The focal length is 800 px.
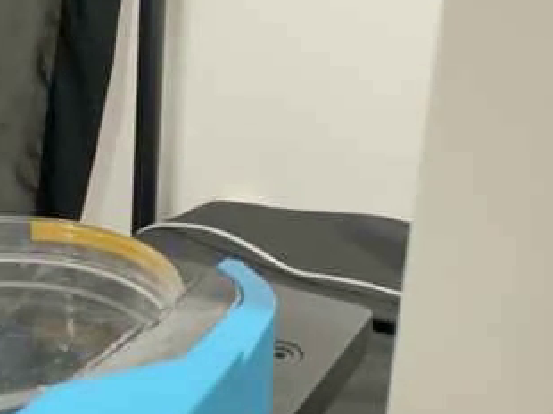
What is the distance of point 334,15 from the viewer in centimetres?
97.6

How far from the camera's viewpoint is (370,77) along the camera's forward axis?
981mm

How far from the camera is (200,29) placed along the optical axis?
107.4 centimetres

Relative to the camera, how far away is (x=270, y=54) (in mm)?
1037

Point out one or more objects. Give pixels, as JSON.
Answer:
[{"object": "yellow-brown strip", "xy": [95, 241]}]
